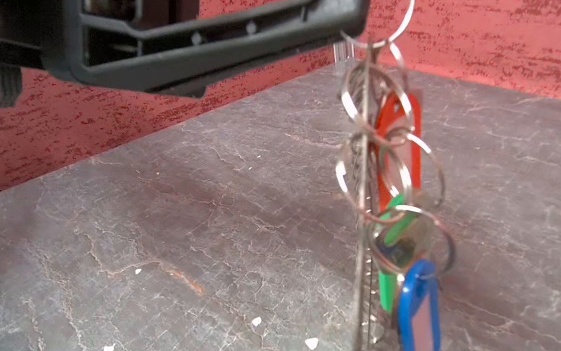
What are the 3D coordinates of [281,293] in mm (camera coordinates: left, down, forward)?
(-2, 91, 270)

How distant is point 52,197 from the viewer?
1.656 ft

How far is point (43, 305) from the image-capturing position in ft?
1.07

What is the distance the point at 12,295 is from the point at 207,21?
37.0 cm

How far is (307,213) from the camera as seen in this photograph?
1.149 ft

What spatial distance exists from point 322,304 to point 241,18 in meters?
0.21

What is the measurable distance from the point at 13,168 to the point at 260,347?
0.57m

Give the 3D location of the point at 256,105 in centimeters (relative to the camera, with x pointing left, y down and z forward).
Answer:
(3.8, -11.6, 65.0)

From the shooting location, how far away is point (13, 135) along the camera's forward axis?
1.968 ft

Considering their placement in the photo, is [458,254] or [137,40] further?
[458,254]

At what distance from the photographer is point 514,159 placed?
34.7 cm

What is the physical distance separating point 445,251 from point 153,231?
30.0 cm

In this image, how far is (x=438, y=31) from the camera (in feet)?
2.00

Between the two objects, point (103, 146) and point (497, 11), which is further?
point (103, 146)

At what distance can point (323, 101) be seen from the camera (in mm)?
604

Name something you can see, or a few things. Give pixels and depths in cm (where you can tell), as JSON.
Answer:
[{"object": "blue tag", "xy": [419, 325]}, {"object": "green tag", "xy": [390, 236]}, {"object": "red tag", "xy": [413, 152]}, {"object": "keyring", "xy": [371, 159]}, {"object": "keys", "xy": [388, 289]}, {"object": "table", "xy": [108, 263], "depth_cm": 35.6}]

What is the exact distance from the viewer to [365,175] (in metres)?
0.10

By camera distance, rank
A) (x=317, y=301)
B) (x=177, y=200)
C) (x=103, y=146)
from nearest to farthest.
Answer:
1. (x=317, y=301)
2. (x=177, y=200)
3. (x=103, y=146)
